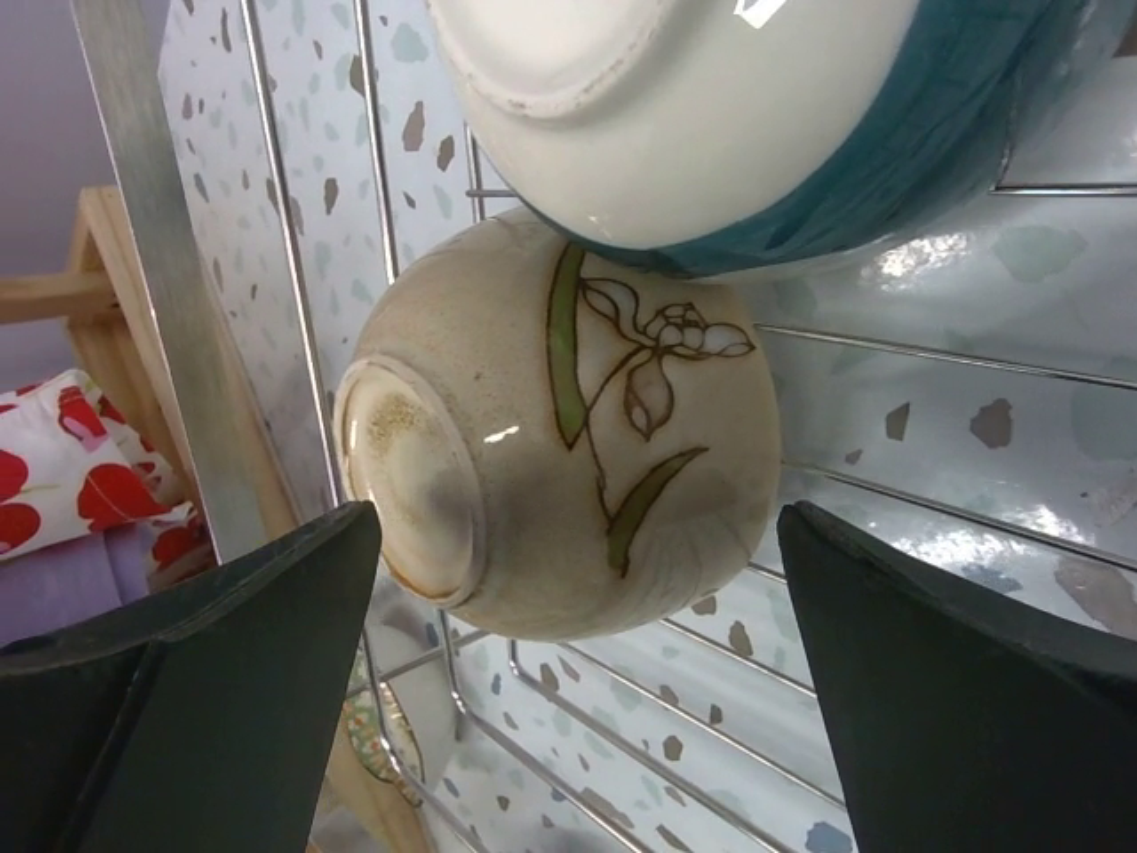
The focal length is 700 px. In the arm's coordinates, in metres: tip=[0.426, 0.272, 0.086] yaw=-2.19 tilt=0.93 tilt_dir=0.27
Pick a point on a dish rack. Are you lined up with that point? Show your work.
Dish rack: at (871, 493)
Going straight down, the gripper lands at: (576, 521)
Error right in the picture ~ 0.032 m
Error up in the picture ~ -0.005 m, after correcting for the viewing angle (in raw pixels, the point is above the landing spot)
Picture right, in the arm's axes = (cos(yaw), sin(yaw)) = (cos(-2.19), sin(-2.19)) = (-0.580, -0.814)
Picture up, in the arm's axes = (-sin(yaw), cos(yaw)) = (0.814, -0.580)
Move = error right * picture right + error up * picture up = 0.032 * (-0.580, -0.814) + (-0.005) * (0.814, -0.580) = (-0.023, -0.023) m
New position = tip + move = (0.426, 0.272) + (-0.023, -0.023) = (0.403, 0.249) m
Distance to move = sqrt((-0.023)**2 + (-0.023)**2) = 0.033 m
Lined up (within 0.02 m)? 0.033 >= 0.02, so no
